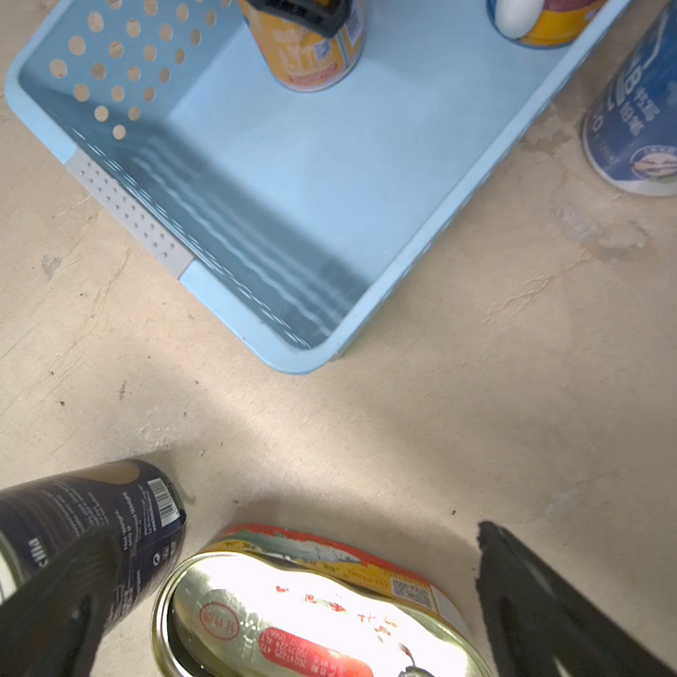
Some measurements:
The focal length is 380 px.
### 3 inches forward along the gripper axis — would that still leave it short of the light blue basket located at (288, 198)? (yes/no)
yes

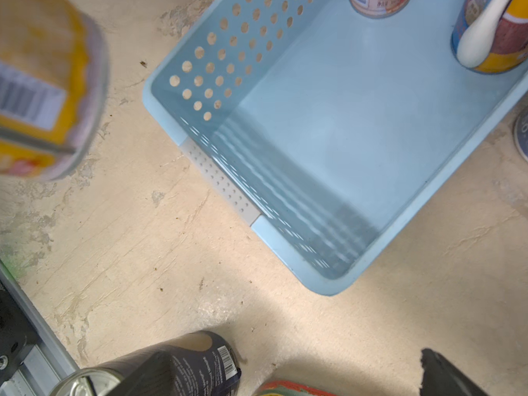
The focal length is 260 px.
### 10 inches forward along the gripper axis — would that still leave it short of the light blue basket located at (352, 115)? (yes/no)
no

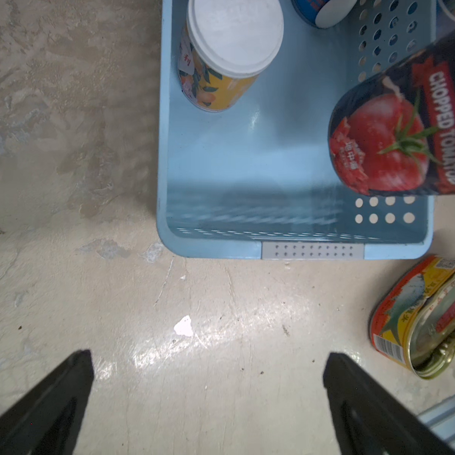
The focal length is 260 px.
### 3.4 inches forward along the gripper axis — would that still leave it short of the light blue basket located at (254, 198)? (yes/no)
yes

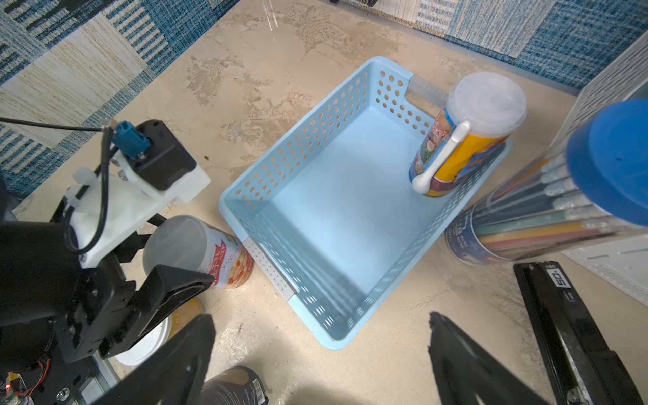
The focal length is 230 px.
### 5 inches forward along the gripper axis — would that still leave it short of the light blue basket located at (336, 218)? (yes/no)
yes

